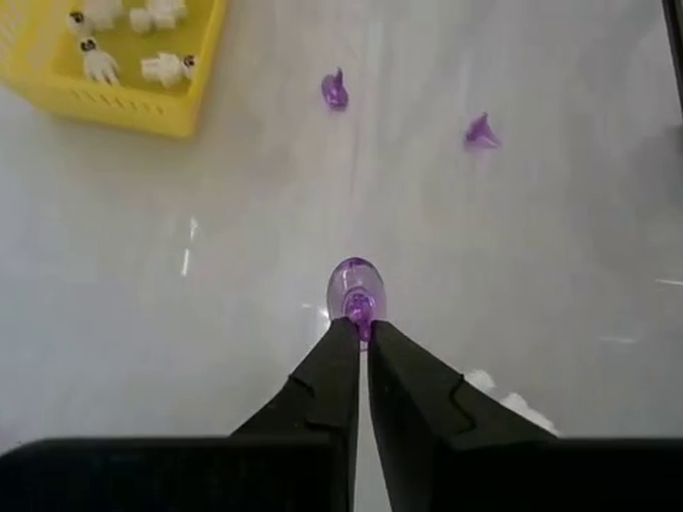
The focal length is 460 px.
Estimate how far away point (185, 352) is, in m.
0.240
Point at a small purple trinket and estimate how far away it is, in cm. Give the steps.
Pixel: (335, 91)
Edges: (329, 74), (339, 109)
Span in pixels = sqrt((339 - 329)^2 + (109 - 74)^2) = 36 px
Real span: about 2.4 cm
Distance from the camera = focal length * real span / span in pixels = 460 * 2.4 / 36 = 30.7 cm
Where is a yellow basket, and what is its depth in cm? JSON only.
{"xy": [19, 43], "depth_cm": 24.1}
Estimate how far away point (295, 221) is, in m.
0.268
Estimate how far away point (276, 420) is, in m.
0.062
